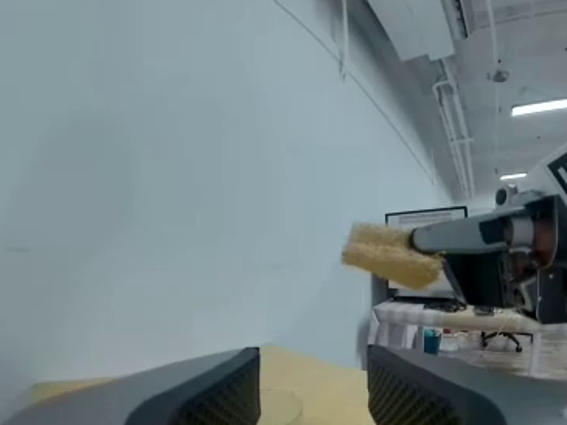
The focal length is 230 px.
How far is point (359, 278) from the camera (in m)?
1.16
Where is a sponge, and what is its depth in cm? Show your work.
Location: (382, 252)
Edge pixels: (350, 238), (439, 272)
Span in the image = √((439 − 350)² + (272 − 238)²) = 95 px
True span ≈ 8.4 cm
Depth = focal length × true span ÷ span in the image = 230 × 8.4 ÷ 95 = 20.3 cm
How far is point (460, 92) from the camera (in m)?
2.87
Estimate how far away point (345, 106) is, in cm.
120.2
